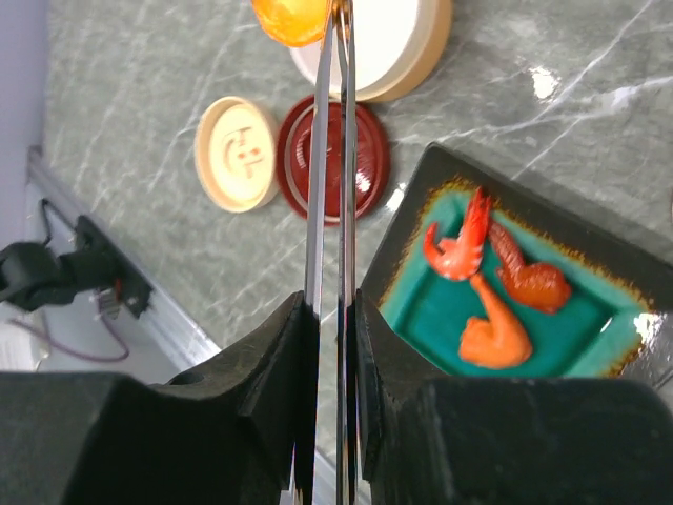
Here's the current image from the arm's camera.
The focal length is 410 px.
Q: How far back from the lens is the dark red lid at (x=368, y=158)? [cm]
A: 35.0 cm.
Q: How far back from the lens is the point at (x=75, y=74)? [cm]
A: 60.9 cm.
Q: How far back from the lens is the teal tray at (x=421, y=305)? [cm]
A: 34.9 cm.
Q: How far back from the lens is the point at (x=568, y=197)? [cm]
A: 28.1 cm.
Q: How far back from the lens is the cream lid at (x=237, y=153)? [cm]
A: 44.3 cm.
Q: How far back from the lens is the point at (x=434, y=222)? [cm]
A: 32.1 cm.
